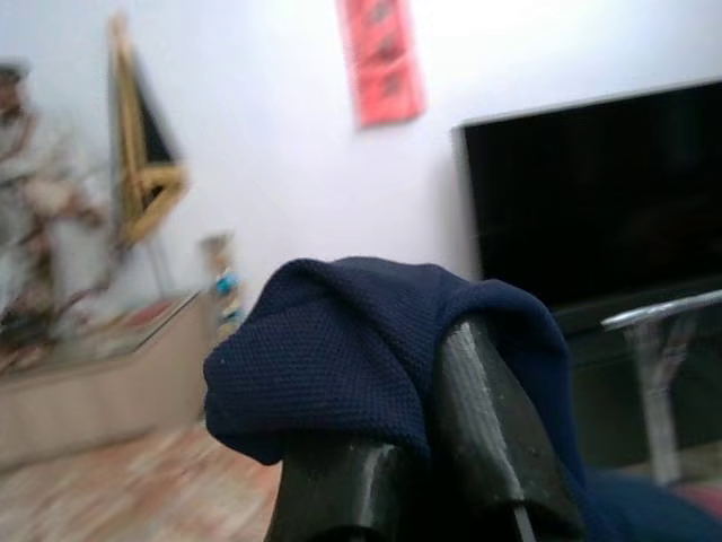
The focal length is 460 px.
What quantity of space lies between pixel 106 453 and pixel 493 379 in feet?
3.159

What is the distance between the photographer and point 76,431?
0.834 metres

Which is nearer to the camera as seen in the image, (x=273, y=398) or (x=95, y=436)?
(x=273, y=398)

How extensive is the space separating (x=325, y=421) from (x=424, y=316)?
0.88 inches

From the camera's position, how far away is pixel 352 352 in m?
0.063

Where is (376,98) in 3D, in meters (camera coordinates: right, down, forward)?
(0.034, -0.482, 1.294)

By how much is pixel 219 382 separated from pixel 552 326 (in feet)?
0.209

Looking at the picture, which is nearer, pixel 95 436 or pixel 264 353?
pixel 264 353

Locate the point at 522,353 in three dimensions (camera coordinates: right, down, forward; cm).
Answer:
(3.3, 1.8, 9.4)

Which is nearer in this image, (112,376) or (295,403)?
(295,403)

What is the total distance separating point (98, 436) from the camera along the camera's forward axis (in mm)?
840

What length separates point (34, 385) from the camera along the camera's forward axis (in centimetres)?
81.7

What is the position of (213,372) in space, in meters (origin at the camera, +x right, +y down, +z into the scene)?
(-0.023, 0.016, 0.069)

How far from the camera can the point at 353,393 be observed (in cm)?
5.9

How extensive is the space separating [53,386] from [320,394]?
3.169ft

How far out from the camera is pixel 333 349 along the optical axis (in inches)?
2.50

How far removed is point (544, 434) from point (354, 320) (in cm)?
3.1

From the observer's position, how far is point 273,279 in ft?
0.255

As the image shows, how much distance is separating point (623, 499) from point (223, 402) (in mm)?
143

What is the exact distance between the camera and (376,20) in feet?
4.106

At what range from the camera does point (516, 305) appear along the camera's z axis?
85 mm
